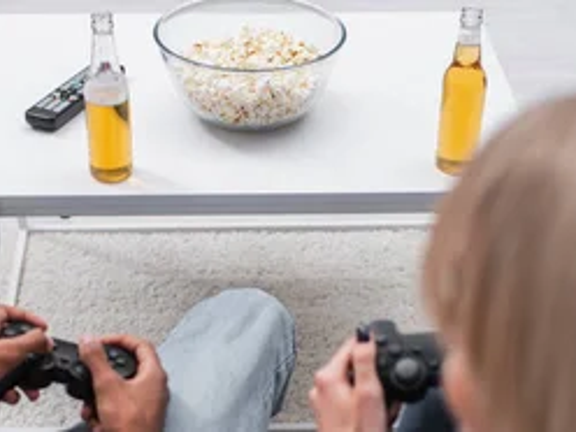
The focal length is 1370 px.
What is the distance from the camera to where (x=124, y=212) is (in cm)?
139

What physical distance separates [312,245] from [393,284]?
14cm

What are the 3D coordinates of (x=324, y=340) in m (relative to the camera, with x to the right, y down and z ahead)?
(0.05, 0.16, 1.74)

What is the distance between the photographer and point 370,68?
1.62m

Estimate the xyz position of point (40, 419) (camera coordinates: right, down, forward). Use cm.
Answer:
(-29, 24, 162)

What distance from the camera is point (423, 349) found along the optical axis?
100cm

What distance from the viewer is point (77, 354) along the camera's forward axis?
3.92 ft

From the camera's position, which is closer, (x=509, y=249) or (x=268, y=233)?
(x=509, y=249)

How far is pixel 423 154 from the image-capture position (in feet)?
4.76

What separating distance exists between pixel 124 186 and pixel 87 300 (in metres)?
0.45

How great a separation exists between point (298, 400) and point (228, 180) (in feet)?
1.21

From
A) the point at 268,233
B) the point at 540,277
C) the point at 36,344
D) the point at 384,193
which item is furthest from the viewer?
the point at 268,233

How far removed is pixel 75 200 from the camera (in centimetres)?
137

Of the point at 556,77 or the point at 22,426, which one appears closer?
the point at 22,426

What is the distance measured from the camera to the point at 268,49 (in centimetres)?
150

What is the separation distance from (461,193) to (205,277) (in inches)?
48.6

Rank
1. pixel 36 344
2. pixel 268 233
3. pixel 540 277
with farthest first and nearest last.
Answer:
pixel 268 233 → pixel 36 344 → pixel 540 277

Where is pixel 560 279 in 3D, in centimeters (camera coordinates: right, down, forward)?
(11, 3, 57)

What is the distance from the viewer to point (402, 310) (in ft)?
5.91

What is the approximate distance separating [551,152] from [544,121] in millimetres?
22

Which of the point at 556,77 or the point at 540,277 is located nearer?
the point at 540,277

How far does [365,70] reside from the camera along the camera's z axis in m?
1.62

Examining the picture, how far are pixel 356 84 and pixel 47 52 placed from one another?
376mm
